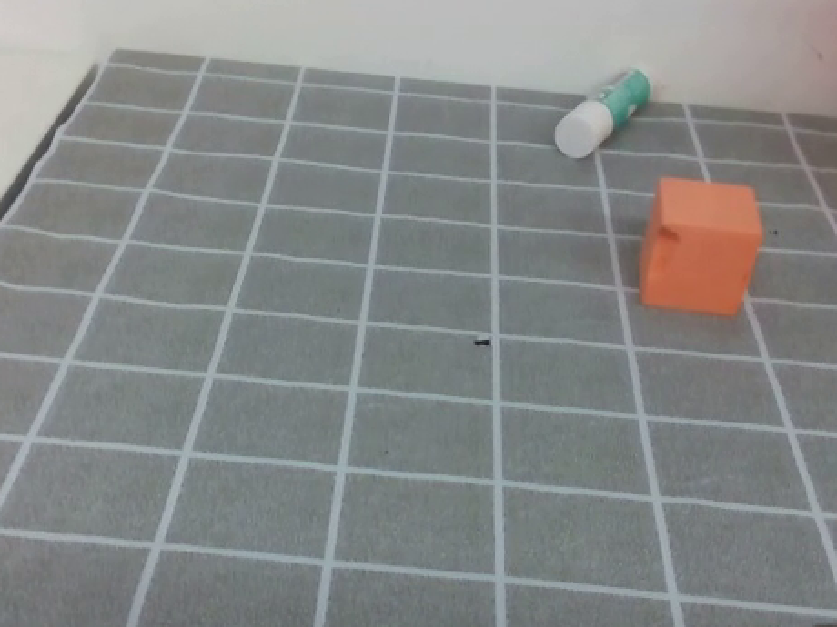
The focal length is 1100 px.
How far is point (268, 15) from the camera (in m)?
0.576
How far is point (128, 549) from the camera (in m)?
0.325
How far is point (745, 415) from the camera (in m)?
0.387
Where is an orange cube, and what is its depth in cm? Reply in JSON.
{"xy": [706, 235], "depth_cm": 41.1}
